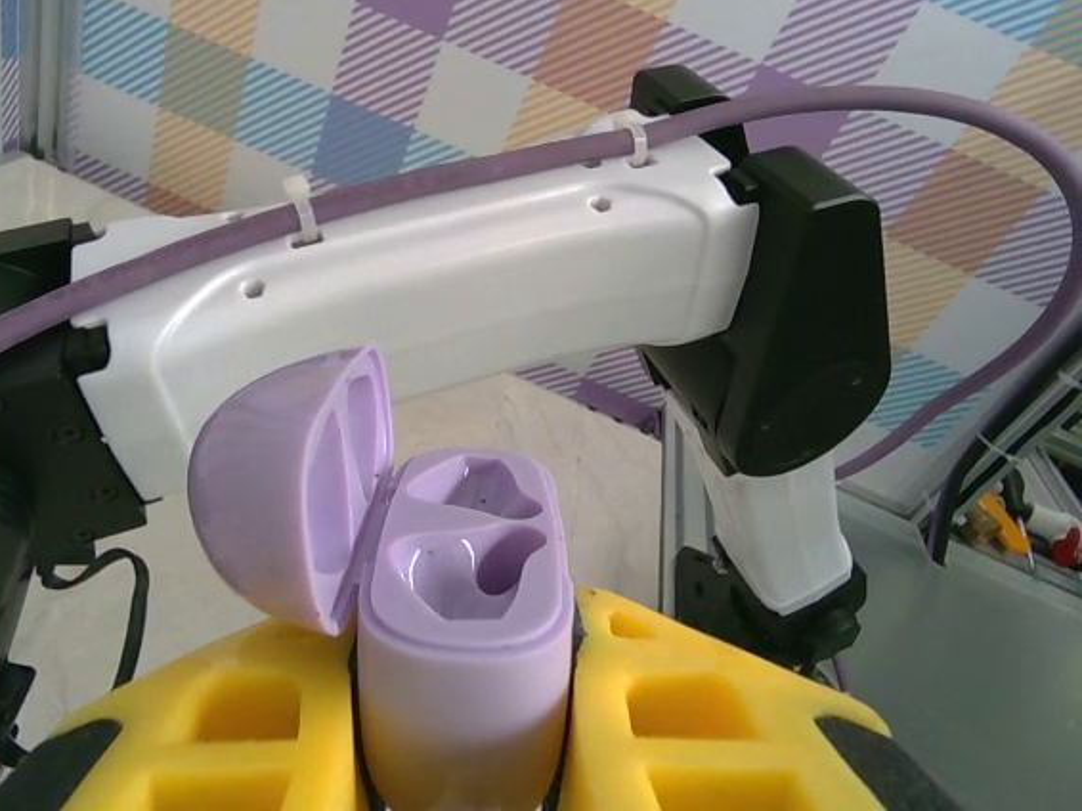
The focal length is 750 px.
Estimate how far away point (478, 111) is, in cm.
70.8
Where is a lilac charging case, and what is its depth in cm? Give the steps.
Location: (446, 553)
Opposite edges: (274, 373), (557, 760)
Size in the image = sqrt((557 - 274)**2 + (760 - 373)**2) = 479 px
True size ~ 4.6 cm
Depth = focal length * true size / size in the image = 750 * 4.6 / 479 = 7.2 cm
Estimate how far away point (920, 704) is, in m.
0.586
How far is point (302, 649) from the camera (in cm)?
7.3
